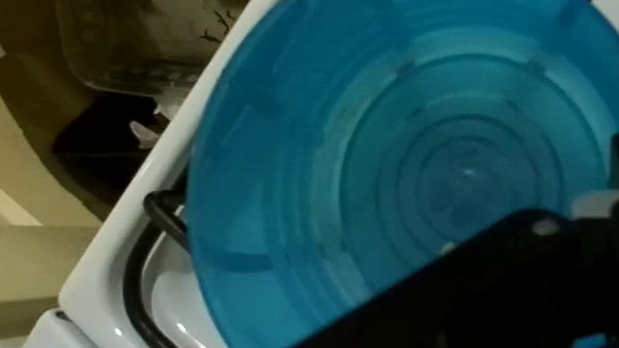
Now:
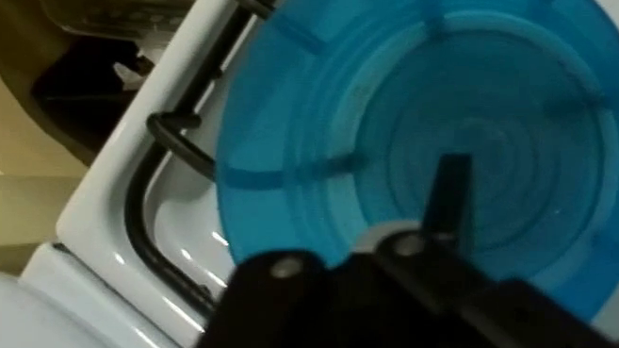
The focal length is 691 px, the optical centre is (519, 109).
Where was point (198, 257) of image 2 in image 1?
[192, 330]
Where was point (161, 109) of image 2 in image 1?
[160, 186]
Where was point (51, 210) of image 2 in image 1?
[67, 260]
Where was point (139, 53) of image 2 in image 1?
[157, 109]
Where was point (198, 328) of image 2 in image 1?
out of view
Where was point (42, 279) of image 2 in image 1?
out of view
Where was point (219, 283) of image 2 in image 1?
out of view
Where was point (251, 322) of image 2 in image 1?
on the gripper
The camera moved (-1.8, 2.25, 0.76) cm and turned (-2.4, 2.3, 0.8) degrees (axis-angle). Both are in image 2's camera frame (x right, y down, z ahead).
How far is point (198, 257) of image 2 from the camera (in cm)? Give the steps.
Same point in image 1: (192, 330)
Lens distortion: small
With the camera's turn undone = (192, 330) rotated by (2.4, -2.3, -0.8) degrees = (165, 307)
Parallax in y = 307 - 257 = 50 px
Pixels from centre = 307 - 109 = 198 px
Depth = (focal length * move down - pixels from centre * move ahead) / parallax = (691 * 2.25 - 198 * 0.76) / 50 = (1554.75 - 150.48) / 50 = 1404.27 / 50 = 28.1 cm
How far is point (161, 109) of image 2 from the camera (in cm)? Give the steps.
Same point in image 1: (160, 186)
Lens distortion: small
With the camera's turn undone = (160, 186) rotated by (2.4, -2.3, -0.8) degrees = (126, 163)
Parallax in y = 163 - 109 = 54 px
Pixels from centre = 163 - 109 = 54 px
Depth = (focal length * move down - pixels from centre * move ahead) / parallax = (691 * 2.25 - 54 * 0.76) / 54 = (1554.75 - 41.04) / 54 = 1513.71 / 54 = 28.0 cm
